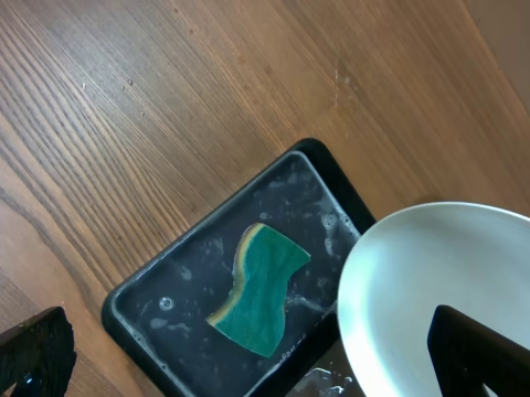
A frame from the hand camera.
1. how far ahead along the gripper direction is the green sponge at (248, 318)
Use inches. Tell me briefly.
7.7 inches.
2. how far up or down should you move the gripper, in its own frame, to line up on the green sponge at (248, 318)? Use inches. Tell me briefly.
You'd move 7.5 inches down.
